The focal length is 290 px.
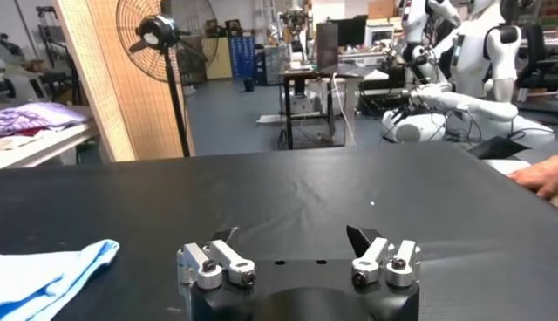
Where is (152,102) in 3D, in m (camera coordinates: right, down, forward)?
(-0.854, -0.415, 1.897)

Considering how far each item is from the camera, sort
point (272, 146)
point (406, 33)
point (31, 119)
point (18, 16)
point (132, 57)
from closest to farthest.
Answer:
1. point (31, 119)
2. point (132, 57)
3. point (406, 33)
4. point (272, 146)
5. point (18, 16)

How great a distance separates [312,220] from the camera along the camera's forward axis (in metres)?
0.426

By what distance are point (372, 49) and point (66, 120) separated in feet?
11.144

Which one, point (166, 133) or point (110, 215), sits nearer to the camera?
point (110, 215)

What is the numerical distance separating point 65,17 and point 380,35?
5.086m

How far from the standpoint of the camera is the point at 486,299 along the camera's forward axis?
0.940 feet

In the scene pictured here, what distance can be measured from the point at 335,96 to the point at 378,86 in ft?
1.893

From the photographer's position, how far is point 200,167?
0.623 meters

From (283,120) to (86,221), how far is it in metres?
3.403

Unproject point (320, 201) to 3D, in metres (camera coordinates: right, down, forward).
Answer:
(0.064, 0.060, 0.469)

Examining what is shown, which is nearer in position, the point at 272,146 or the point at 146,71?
the point at 146,71

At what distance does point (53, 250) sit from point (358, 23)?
4.017 m

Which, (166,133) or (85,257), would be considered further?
(166,133)

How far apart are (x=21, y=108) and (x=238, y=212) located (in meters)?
1.009

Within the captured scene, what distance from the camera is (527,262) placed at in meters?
0.325

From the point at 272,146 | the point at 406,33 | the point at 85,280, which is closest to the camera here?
the point at 85,280

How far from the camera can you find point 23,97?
2.339 metres

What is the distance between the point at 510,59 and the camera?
1329 mm

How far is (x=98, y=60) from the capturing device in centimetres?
127.7

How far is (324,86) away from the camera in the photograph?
3.874 meters

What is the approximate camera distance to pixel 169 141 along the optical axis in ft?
6.548

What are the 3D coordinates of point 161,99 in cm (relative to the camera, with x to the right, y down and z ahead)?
(-79.1, -43.9, 190.2)
